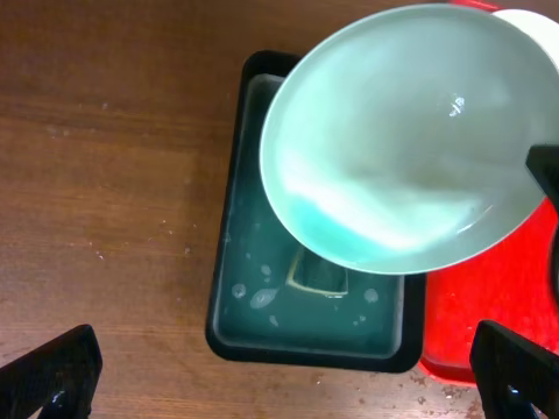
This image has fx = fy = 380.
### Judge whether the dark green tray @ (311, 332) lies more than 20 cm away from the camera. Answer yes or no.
Yes

